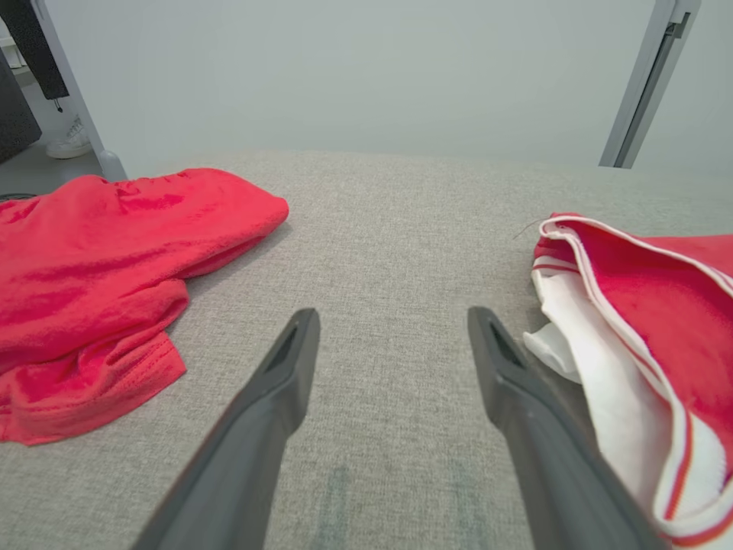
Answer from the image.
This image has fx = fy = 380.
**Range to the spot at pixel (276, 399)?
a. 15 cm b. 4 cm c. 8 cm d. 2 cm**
c

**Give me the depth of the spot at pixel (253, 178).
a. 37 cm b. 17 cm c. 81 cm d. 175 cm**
a

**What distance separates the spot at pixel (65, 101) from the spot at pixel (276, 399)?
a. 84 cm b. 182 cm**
b

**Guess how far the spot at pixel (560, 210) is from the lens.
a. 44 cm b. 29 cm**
b

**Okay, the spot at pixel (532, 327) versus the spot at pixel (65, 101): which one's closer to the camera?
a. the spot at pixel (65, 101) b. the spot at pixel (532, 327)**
b

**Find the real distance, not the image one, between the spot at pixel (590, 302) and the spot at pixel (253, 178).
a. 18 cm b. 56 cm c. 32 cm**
c

